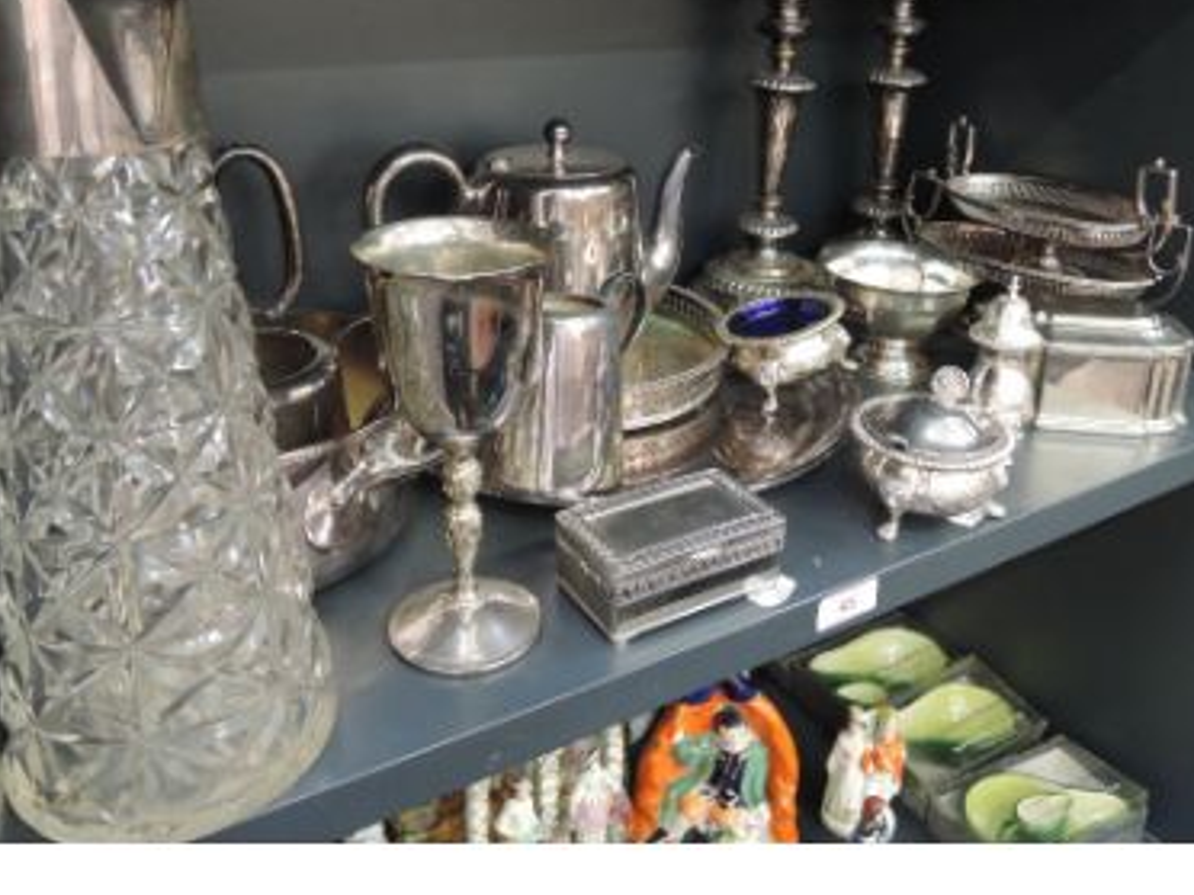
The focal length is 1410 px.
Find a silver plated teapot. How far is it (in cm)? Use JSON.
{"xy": [563, 210], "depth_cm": 62.7}
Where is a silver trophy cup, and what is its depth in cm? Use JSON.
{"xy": [460, 405], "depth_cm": 48.6}
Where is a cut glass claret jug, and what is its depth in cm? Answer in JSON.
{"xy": [117, 396], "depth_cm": 44.0}
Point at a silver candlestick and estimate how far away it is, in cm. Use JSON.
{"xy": [771, 158], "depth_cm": 78.2}
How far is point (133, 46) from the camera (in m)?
0.413
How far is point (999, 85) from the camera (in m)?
0.836
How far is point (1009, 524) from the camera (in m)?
0.618
